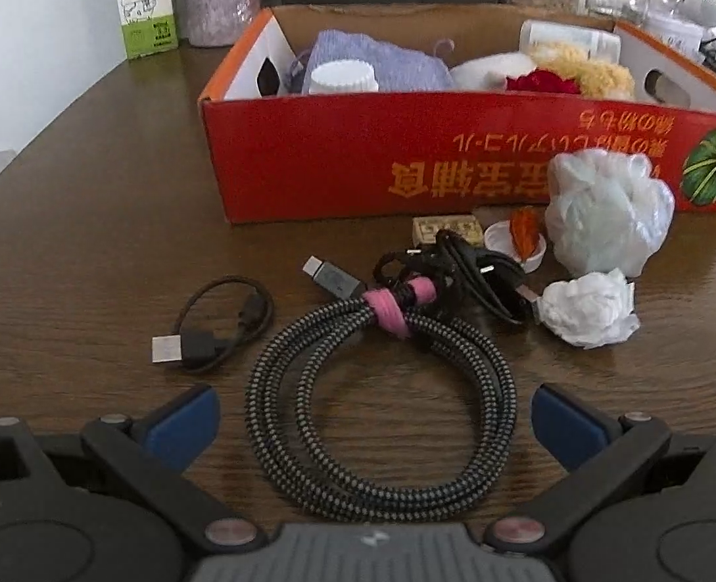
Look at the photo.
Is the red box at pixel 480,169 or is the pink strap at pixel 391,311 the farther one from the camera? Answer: red box
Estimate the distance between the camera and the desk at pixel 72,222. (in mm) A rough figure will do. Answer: 274
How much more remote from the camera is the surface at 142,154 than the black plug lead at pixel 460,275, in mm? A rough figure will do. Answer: 146
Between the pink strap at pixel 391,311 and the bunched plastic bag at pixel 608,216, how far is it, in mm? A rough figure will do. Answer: 99
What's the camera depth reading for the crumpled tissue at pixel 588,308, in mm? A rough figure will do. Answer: 179
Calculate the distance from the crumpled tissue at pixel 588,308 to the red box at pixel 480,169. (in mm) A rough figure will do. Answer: 91
